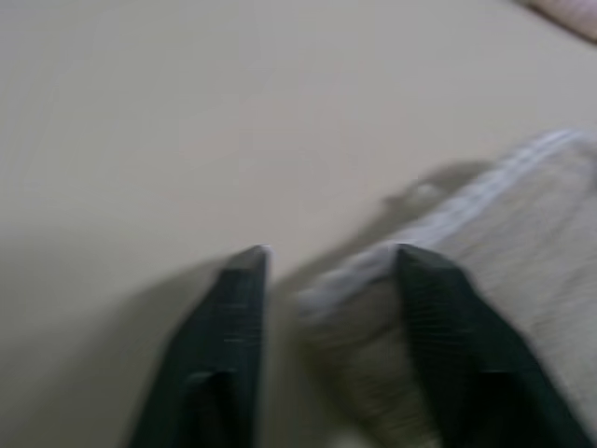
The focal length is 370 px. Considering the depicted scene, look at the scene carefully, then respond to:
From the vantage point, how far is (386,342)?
0.294ft

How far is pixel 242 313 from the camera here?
7.0 cm

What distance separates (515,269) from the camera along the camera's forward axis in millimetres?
115

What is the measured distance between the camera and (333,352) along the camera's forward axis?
8.6 cm

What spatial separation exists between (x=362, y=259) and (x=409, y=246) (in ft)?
0.05

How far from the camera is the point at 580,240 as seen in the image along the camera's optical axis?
12.7cm

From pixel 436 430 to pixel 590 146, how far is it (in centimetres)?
15.1

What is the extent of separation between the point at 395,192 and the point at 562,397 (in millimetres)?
94

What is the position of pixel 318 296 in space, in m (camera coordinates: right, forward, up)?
(0.005, 0.095, -0.018)

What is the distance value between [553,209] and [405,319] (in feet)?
0.27

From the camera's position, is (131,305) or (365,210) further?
(365,210)

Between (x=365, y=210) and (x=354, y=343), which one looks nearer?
(x=354, y=343)

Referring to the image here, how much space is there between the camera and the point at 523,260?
0.12 meters

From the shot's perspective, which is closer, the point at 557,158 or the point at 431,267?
the point at 431,267

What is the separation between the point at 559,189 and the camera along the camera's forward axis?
13.5 cm

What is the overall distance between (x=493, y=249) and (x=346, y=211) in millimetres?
50

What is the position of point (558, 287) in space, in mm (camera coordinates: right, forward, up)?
(81, 113, -19)

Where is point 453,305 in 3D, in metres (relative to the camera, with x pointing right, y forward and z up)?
(0.030, 0.071, -0.016)

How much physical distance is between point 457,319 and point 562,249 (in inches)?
3.16

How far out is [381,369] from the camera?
8.5 centimetres

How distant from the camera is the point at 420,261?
8.5 centimetres
